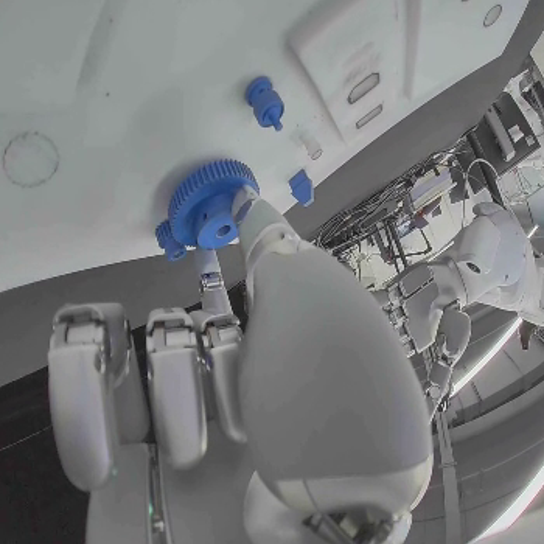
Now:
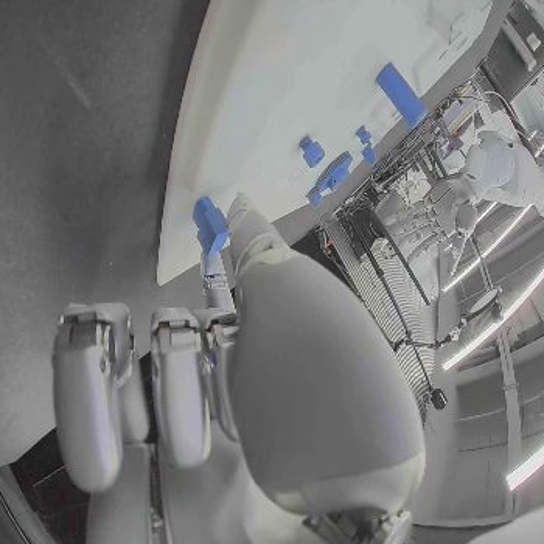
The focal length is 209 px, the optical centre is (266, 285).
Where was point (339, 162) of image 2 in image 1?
[205, 167]
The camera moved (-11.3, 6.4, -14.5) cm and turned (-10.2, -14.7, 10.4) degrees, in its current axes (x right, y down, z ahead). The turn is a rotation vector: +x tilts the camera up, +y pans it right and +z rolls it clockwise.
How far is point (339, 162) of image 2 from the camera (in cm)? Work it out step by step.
In image 1: (205, 167)
Lens distortion: too large to triangulate
Estimated depth ≈ 24.6 cm
